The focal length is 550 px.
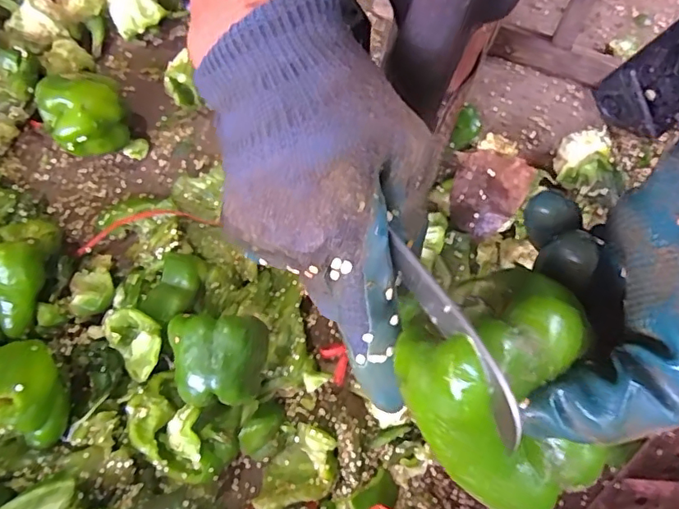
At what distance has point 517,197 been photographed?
0.477 meters

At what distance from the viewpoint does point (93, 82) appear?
1.630ft

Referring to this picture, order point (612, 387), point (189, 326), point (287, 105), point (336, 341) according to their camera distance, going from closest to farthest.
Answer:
point (612, 387) < point (287, 105) < point (189, 326) < point (336, 341)

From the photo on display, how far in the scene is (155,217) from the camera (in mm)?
508

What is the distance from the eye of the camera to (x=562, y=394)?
0.177 m

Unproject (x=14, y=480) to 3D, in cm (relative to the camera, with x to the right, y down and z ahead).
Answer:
(-25.7, 18.1, 42.9)

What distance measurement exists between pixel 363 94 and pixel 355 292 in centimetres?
7.4

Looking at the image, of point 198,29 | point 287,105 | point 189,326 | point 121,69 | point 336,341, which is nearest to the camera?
point 287,105

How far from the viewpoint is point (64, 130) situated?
0.484 metres

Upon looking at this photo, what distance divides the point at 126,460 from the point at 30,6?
1.363 ft

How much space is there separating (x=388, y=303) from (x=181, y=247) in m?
0.329

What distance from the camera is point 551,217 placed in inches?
8.52

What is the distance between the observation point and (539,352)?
17.4 centimetres

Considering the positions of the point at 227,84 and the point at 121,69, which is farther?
the point at 121,69

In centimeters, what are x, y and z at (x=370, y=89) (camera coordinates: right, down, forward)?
(1.2, -6.1, 21.3)

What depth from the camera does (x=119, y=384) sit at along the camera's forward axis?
0.450 m

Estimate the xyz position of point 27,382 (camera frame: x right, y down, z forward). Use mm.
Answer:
(-231, 97, 408)

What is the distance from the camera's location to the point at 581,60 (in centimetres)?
56.8

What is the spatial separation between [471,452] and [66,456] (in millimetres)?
365

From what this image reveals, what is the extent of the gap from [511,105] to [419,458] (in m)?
0.357

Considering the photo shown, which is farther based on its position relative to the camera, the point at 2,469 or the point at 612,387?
the point at 2,469

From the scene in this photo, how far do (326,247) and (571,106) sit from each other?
1.514 feet

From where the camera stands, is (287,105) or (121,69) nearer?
(287,105)
